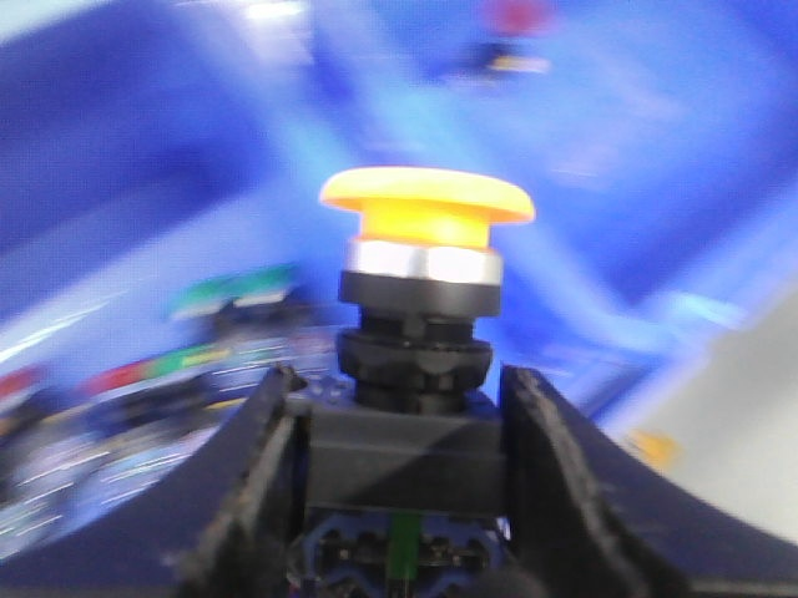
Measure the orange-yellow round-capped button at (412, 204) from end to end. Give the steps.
Actual size ≈ 3.6 cm
Opposite edges: (320, 196), (533, 216)
Size in pixels = √((533 - 320)² + (216 - 196)²) = 214 px
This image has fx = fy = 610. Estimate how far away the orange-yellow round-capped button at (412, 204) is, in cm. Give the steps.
Depth = focal length × actual size / size in pixels = 610 × 3.6 / 214 = 10.3 cm
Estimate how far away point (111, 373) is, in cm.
36.2
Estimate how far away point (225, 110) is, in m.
0.36
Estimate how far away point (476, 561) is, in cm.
9.4
